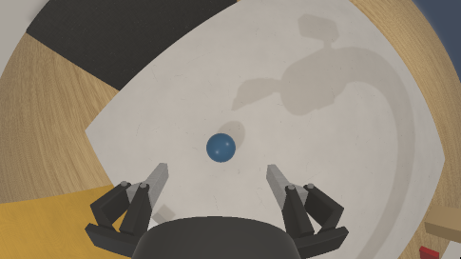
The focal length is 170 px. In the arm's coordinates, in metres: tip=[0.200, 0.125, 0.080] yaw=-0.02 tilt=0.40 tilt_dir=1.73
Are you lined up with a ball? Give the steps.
Ball: at (220, 148)
Going straight down, the gripper lands at: (222, 163)
Offset right in the picture ≈ -0.001 m
Offset up in the picture ≈ 0.022 m
Picture right, in the arm's axes = (cos(yaw), sin(yaw)) = (cos(-0.02), sin(-0.02)) = (1.000, -0.020)
Picture up, in the arm's axes = (-sin(yaw), cos(yaw)) = (0.020, 1.000)
Move = offset right · picture right + offset up · picture up = -0.001 · (1.000, -0.020) + 0.022 · (0.020, 1.000) = (-0.001, 0.022) m
Target = tip + move = (0.200, 0.125) + (-0.001, 0.022) = (0.199, 0.147) m
Distance to move = √((-0.001)² + 0.022²) = 0.022 m
Lined up (within 0.02 m)? 0.022 ≥ 0.02, so no
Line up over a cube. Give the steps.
Cube: at (156, 220)
Going straight down, the gripper lands at: (222, 163)
Offset right in the picture ≈ -0.097 m
Offset up in the picture ≈ -0.092 m
Picture right, in the arm's axes = (cos(yaw), sin(yaw)) = (cos(-0.02), sin(-0.02)) = (1.000, -0.020)
Picture up, in the arm's axes = (-sin(yaw), cos(yaw)) = (0.020, 1.000)
Move = offset right · picture right + offset up · picture up = -0.097 · (1.000, -0.020) + (-0.092) · (0.020, 1.000) = (-0.099, -0.090) m
Target = tip + move = (0.200, 0.125) + (-0.099, -0.090) = (0.101, 0.035) m
Distance to move = √((-0.099)² + (-0.090)²) = 0.134 m
Lined up before the move (within 0.02 m)? 0.134 ≥ 0.02, so no
